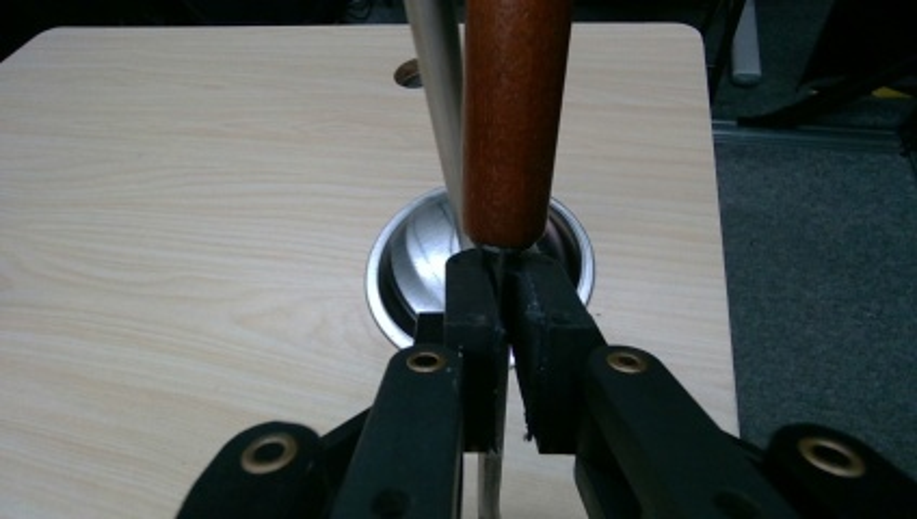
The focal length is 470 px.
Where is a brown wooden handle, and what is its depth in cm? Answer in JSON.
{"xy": [517, 29], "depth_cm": 7.5}
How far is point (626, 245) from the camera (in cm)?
30.4
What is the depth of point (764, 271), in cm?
90.3
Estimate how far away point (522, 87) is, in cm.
8.0
